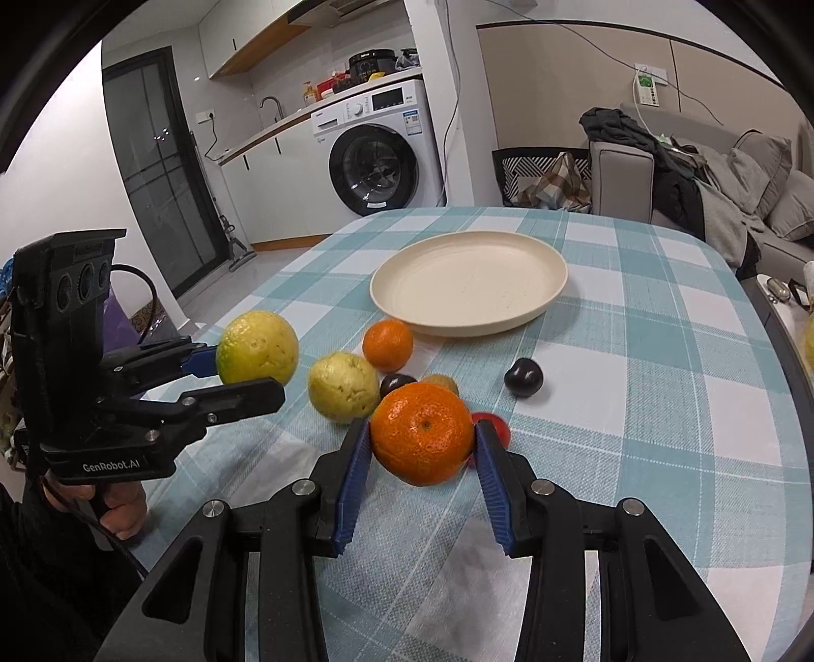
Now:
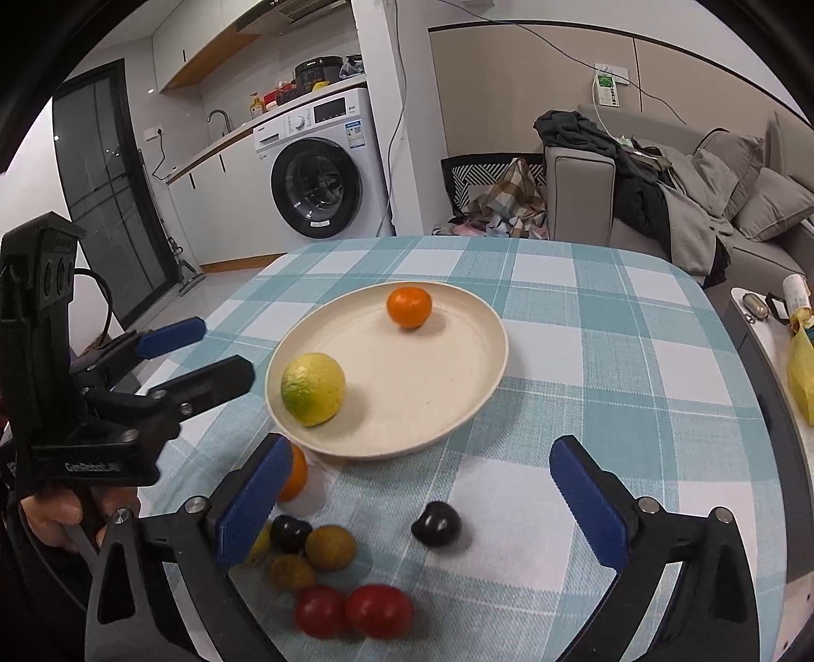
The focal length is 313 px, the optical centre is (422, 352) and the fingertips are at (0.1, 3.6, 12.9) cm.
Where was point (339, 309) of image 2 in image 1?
[423, 250]
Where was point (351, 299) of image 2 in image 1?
[434, 242]
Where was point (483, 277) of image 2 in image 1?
[541, 236]
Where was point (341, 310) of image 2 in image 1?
[425, 251]
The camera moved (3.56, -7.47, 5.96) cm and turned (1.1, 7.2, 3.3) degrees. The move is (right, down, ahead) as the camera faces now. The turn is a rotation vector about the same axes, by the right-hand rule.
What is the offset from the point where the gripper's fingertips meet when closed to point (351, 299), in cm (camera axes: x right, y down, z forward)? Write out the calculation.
Same point in image 1: (434, 242)
Lens distortion: too large to triangulate
Depth by eye ~ 31.2 cm
Right of the camera ~ -7.2 cm
Down from the camera ~ -5.4 cm
Offset = (right, down, depth) - fingertips = (-7.2, -5.4, 31.2) - (0.1, 3.6, 12.9) = (-7.3, -9.0, 18.3) cm
Between the fingers? no
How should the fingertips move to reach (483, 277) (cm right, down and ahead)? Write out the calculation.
Same point in image 1: (541, 236)
Lens distortion: too large to triangulate
Depth by eye ~ 35.1 cm
Right of the camera ~ 7.1 cm
Down from the camera ~ -8.6 cm
Offset = (right, down, depth) - fingertips = (7.1, -8.6, 35.1) - (0.1, 3.6, 12.9) = (7.0, -12.2, 22.2) cm
Between the fingers? no
